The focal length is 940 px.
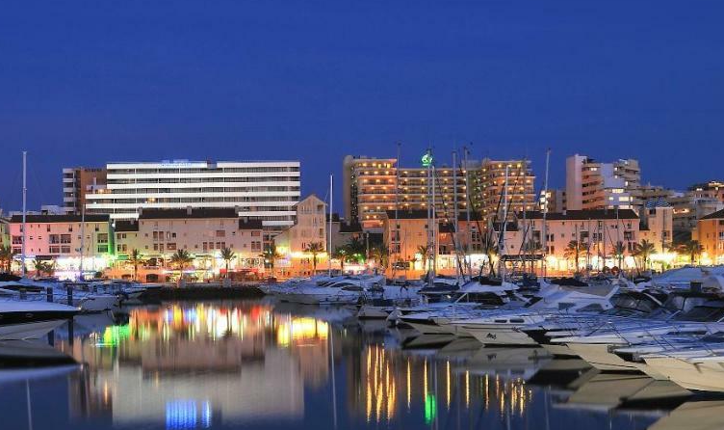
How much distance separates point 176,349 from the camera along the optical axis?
41.6m

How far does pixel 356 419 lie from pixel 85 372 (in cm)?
1321

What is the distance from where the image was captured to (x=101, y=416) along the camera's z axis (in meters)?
22.9

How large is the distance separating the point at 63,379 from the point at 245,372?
6.40 m

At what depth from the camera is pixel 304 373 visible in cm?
3254

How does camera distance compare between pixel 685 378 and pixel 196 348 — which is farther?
pixel 196 348

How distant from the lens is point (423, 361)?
1402 inches

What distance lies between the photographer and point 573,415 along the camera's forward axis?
75.0ft

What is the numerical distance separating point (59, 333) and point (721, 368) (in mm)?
37114

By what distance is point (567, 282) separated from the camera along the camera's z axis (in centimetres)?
6133

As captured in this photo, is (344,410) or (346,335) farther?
(346,335)

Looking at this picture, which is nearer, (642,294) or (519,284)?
(642,294)

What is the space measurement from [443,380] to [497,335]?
9.53 m

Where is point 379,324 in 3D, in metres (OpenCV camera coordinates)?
(1.06, 6.64, 56.81)

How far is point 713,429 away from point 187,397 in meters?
13.8

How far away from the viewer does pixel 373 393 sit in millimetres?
27134

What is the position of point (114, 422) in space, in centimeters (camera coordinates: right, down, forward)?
(-601, 503, 2210)

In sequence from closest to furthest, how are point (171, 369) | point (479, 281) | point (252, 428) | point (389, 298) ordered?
point (252, 428) < point (171, 369) < point (479, 281) < point (389, 298)

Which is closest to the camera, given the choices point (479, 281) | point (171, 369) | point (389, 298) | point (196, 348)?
point (171, 369)

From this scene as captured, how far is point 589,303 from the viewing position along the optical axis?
39.2m

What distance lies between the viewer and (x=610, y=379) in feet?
94.3

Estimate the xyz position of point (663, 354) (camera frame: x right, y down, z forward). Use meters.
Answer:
(7.49, 3.49, 23.91)

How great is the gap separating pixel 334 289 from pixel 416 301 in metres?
23.6
